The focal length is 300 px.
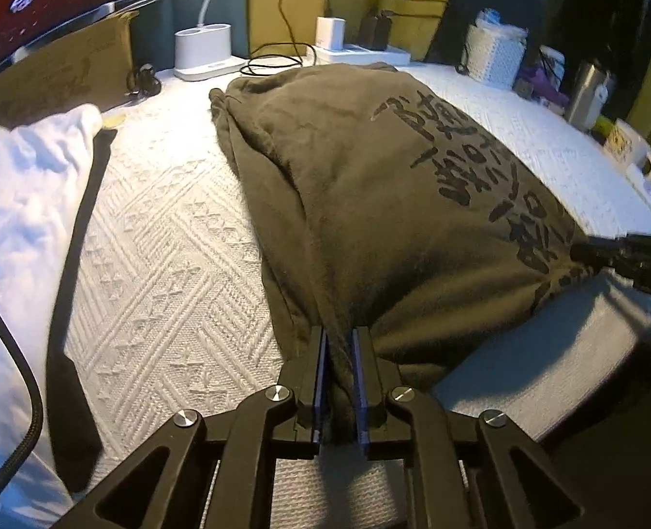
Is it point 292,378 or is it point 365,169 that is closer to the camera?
point 292,378

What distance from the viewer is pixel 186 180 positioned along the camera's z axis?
20.3 cm

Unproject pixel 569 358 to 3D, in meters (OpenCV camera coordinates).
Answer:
(0.156, 0.062, 0.136)

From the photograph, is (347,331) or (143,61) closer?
(347,331)

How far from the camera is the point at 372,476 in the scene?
0.103 meters

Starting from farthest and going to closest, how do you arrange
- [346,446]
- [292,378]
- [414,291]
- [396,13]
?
[396,13], [414,291], [346,446], [292,378]

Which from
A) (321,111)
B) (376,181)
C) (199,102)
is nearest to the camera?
(376,181)

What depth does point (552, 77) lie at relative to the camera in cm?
43.3

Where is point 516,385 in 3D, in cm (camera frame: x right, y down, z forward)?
(10.2, 6.6, 12.7)

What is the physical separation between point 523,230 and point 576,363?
0.103 metres

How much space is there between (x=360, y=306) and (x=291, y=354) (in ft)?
0.122

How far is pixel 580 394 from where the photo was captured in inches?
4.77

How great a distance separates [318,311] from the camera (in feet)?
0.418

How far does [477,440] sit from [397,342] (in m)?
0.068

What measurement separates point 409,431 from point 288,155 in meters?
0.171

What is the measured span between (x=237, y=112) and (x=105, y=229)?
0.489 ft

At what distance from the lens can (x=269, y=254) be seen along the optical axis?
15.0 centimetres

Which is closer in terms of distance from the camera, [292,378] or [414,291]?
[292,378]

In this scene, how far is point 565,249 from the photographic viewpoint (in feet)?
0.585

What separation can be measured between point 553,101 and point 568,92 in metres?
0.103

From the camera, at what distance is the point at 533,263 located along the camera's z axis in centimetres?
16.1

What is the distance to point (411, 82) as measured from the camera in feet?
0.914

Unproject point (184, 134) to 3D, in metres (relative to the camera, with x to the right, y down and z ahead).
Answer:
(-0.137, -0.124, 0.245)
